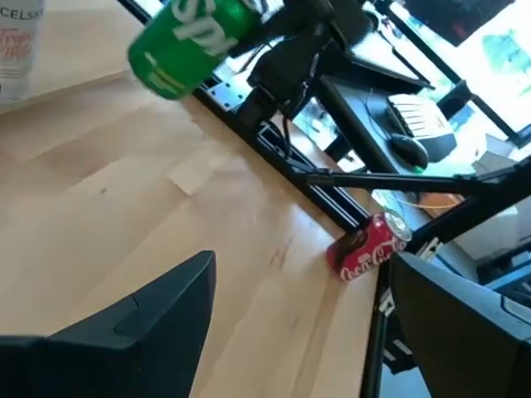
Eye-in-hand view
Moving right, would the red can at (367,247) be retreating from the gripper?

Yes.

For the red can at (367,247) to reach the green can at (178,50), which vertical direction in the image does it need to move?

Up.

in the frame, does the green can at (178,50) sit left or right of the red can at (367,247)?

Left.

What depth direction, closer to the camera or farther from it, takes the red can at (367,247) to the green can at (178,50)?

Closer.

